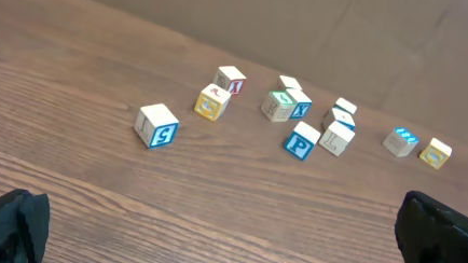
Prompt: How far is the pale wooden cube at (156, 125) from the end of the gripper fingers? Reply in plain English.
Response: 25.0 centimeters in a straight line.

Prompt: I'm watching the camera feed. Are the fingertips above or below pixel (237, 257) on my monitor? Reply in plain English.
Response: In the photo, the fingertips are above pixel (237, 257).

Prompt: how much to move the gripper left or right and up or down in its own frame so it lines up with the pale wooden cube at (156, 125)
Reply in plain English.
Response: Move the gripper 5.0 centimeters left and 11.1 centimeters down.

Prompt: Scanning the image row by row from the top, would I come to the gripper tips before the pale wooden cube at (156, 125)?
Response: No.

